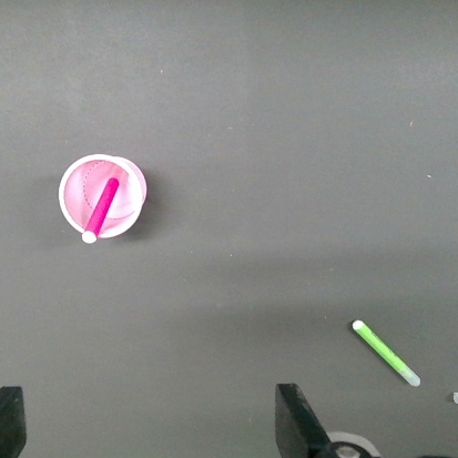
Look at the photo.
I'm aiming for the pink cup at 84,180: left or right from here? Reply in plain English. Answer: For the pink cup at 84,180, it's left.
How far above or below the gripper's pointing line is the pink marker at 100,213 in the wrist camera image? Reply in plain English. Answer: 7.6 centimetres up in the tool frame.
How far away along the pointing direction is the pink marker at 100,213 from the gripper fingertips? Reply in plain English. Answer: Estimated 31.9 centimetres.
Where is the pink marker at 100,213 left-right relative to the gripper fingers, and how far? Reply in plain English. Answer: Just about 7.7 centimetres to the left.
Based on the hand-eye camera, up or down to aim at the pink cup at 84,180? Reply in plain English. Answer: Up, in the image.
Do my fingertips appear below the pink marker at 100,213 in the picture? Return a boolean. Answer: True.
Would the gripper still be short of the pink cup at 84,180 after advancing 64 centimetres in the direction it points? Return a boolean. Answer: false
